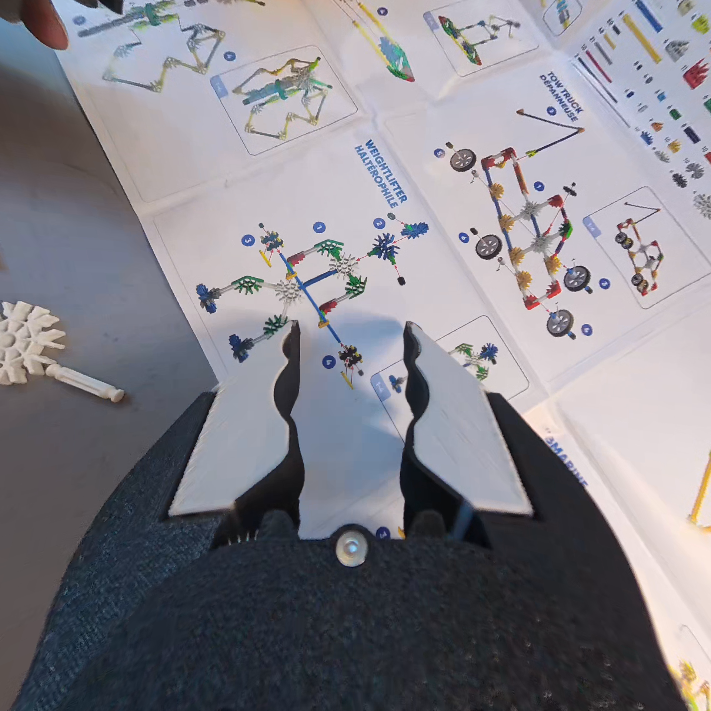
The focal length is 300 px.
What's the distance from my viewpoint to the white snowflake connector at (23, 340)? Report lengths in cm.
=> ~14.0 centimeters.
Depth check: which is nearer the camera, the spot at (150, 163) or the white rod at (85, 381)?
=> The white rod at (85, 381).
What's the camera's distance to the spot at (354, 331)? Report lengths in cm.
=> ~15.7 centimeters.
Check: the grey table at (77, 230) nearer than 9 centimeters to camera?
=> No.
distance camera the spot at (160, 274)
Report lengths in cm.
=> ~15.3 centimeters.
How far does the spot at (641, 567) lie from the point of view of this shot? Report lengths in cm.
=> ~14.3 centimeters.
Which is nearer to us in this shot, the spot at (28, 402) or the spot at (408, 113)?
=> The spot at (28, 402).
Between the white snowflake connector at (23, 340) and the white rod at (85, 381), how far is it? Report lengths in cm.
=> ~3.7 centimeters.
